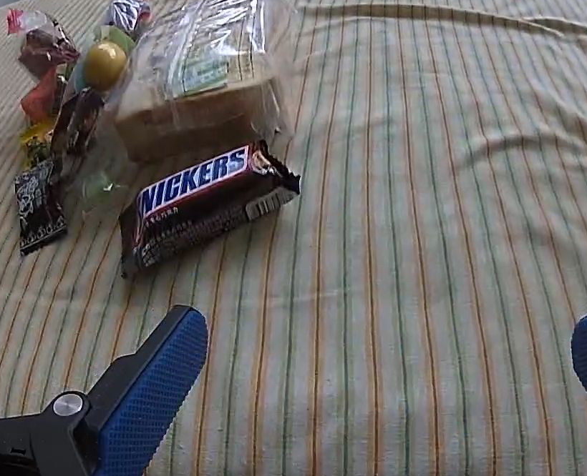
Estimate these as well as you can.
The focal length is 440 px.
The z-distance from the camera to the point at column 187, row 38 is 20.7 centimetres.
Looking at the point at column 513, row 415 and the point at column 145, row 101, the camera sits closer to the point at column 513, row 415.
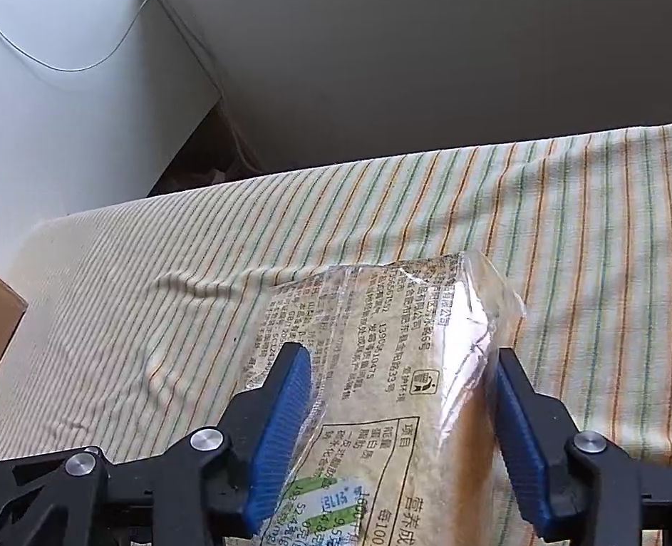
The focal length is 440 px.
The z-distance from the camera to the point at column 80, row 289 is 30.9 centimetres.
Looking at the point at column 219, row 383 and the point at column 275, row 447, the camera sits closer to the point at column 275, row 447.
